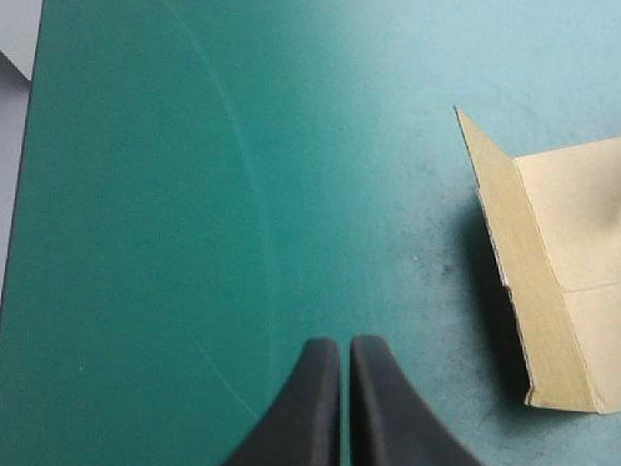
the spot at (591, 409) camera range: 0.351 m
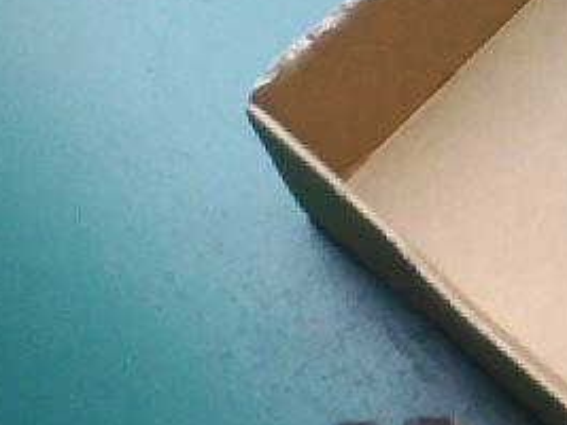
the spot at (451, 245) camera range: 0.454 m
